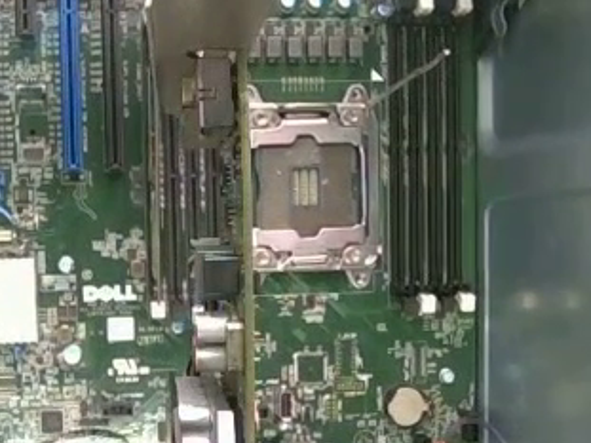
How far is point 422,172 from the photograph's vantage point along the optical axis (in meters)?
0.400

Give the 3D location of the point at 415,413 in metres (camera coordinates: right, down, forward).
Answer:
(0.061, 0.100, 0.396)

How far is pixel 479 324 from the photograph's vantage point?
407 mm

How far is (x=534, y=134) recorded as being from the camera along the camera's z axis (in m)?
0.363

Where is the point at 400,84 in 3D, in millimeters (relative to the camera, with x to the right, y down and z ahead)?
(46, -62, 361)

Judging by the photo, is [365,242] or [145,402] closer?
[145,402]

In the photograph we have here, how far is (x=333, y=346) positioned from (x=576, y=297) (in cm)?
11.8

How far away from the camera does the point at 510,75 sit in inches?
15.16

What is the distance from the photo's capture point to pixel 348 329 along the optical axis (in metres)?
0.392

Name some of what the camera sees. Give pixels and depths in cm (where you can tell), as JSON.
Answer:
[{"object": "gpu", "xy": [223, 385]}, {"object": "green motherboard", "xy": [25, 194], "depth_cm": 35.2}]

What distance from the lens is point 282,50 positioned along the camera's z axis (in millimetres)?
384

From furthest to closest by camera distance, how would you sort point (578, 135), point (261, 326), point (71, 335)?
point (261, 326) → point (71, 335) → point (578, 135)

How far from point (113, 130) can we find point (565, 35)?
0.667 feet

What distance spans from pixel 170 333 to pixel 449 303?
0.464 ft

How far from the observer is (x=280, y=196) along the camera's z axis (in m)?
0.381

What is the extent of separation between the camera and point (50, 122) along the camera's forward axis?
35.6cm

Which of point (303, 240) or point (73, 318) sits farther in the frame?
point (303, 240)

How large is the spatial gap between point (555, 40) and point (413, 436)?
20.2 cm
